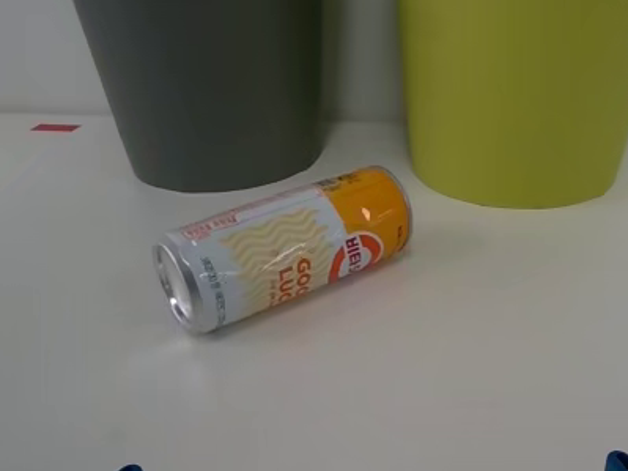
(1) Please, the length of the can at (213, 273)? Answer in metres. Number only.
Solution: 0.136
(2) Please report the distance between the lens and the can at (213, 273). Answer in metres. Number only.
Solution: 0.288
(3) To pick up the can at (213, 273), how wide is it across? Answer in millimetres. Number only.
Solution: 52
